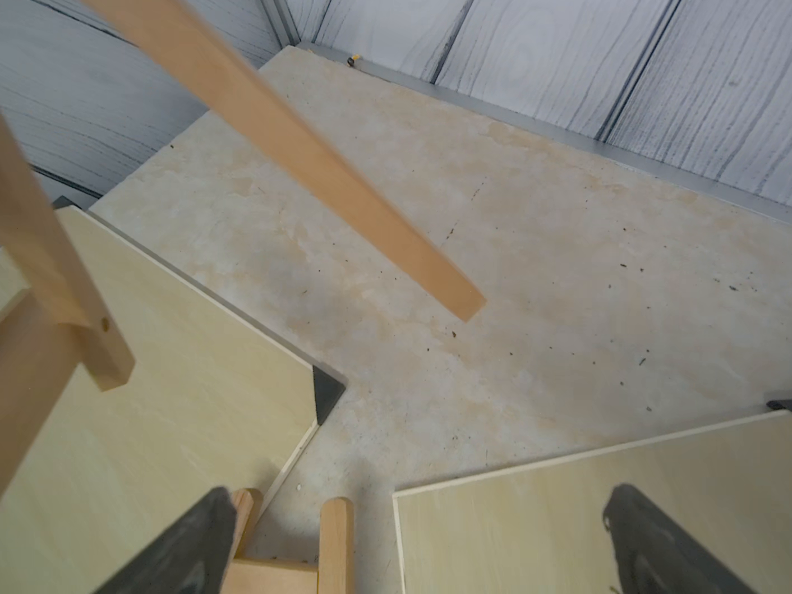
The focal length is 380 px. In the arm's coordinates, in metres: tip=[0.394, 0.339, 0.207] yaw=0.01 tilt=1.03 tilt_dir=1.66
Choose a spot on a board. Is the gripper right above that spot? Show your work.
Board: pixel (768, 492)
Going straight down, the gripper lands at: (463, 515)
Error right in the picture ≈ 0.193 m
Error up in the picture ≈ 0.012 m
Picture right, in the arm's axes = (cos(yaw), sin(yaw)) = (cos(0.01), sin(0.01)) = (1.000, 0.010)
Picture up, in the arm's axes = (-sin(yaw), cos(yaw)) = (-0.010, 1.000)
Move = error right × picture right + error up × picture up = 0.193 × (1.000, 0.010) + 0.012 × (-0.010, 1.000) = (0.193, 0.014) m
New position = tip + move = (0.394, 0.339) + (0.193, 0.014) = (0.587, 0.353) m
Distance to move = √(0.193² + 0.014²) = 0.194 m
Lined up (within 0.02 m)? 0.194 ≥ 0.02, so no
